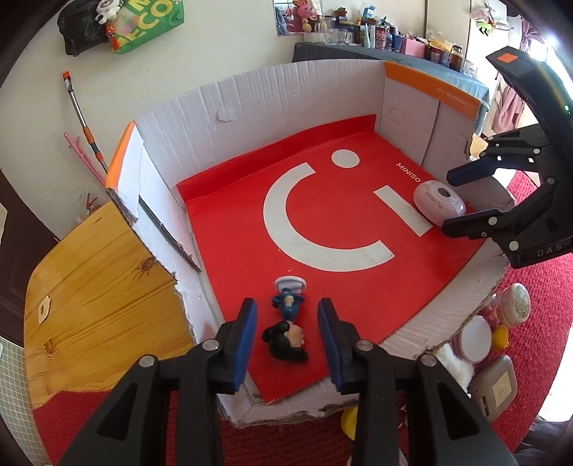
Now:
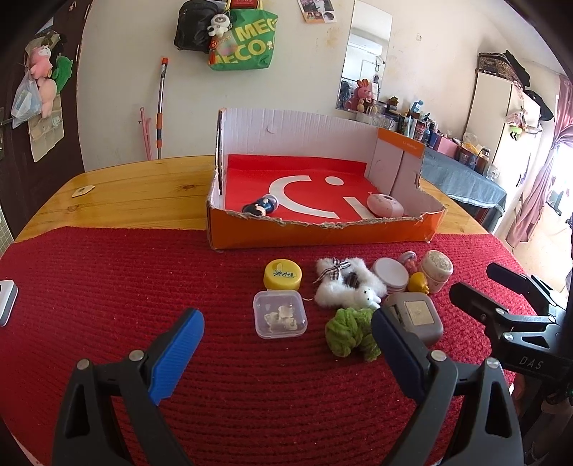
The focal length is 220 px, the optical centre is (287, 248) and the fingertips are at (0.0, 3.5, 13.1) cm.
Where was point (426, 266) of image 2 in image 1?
[509, 316]
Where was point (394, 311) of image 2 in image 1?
[482, 403]
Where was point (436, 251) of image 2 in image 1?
[516, 286]
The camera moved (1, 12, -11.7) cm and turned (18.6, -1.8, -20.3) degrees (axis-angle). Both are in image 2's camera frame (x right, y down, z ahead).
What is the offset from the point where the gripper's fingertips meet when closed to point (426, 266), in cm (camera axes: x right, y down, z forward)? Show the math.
In image 1: (509, 316)
Lens distortion: too large to triangulate
Estimated depth ~ 17.8 cm
Right of the camera ~ 13.2 cm
Down from the camera ~ 1.7 cm
From the fingertips = (right, down, depth) - fingertips = (13.2, 1.7, 17.8) - (0.0, 3.5, 13.1) = (13.2, -1.8, 4.7) cm
Between the fingers? no
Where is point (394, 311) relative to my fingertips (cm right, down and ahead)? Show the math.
In image 1: (482, 403)
Lens distortion: too large to triangulate
Estimated depth ~ 14.5 cm
Right of the camera ~ 7.9 cm
Down from the camera ~ 4.7 cm
From the fingertips = (right, down, depth) - fingertips = (7.9, 4.7, 14.5) - (0.0, 3.5, 13.1) = (7.9, 1.2, 1.4) cm
Between the fingers? no
